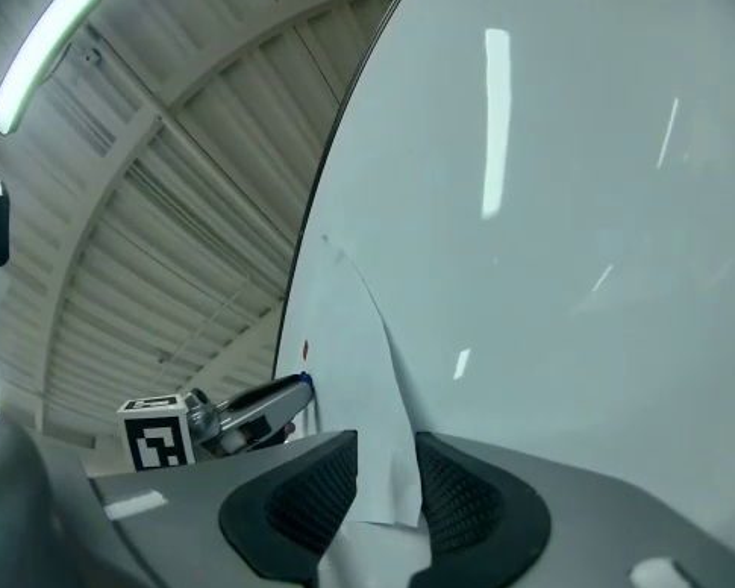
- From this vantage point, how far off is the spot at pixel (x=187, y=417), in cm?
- 15.0 cm or so.
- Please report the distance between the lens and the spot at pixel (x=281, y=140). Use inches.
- About 44.8 in.
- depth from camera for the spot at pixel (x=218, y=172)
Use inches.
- It's about 43.6 in away.
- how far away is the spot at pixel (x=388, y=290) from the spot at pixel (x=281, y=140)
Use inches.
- About 55.9 in apart.
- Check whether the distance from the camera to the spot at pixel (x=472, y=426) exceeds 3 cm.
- Yes
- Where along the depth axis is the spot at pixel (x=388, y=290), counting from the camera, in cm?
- Approximately 12.0 cm.
